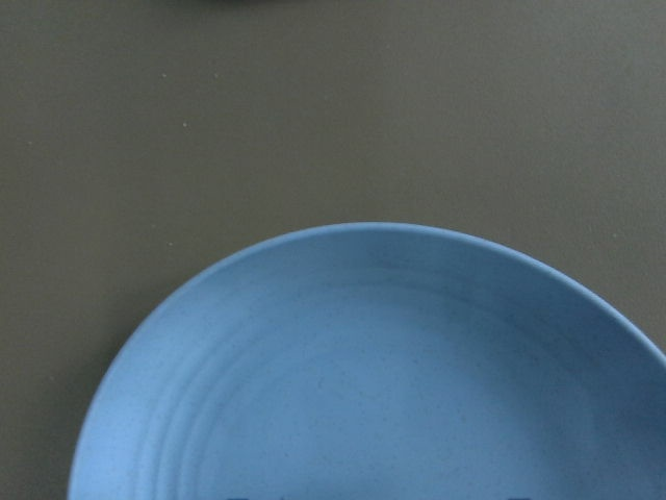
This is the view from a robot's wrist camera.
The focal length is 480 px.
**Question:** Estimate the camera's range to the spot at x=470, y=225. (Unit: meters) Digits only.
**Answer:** 0.178

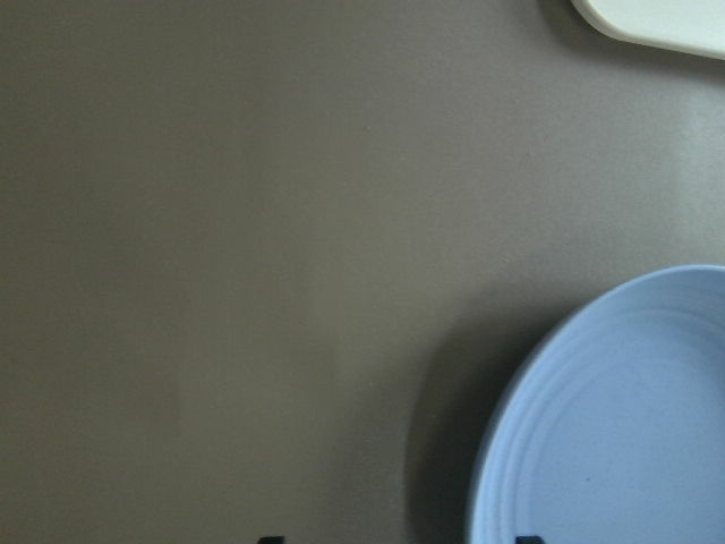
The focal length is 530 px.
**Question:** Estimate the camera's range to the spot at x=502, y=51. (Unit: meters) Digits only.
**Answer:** 0.233

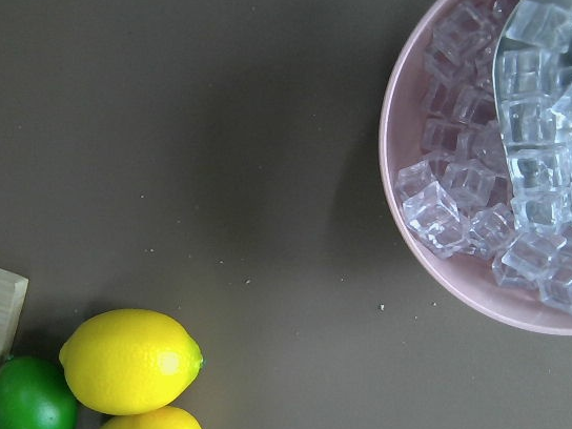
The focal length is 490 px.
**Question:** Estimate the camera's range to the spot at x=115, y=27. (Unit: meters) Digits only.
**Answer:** 0.340

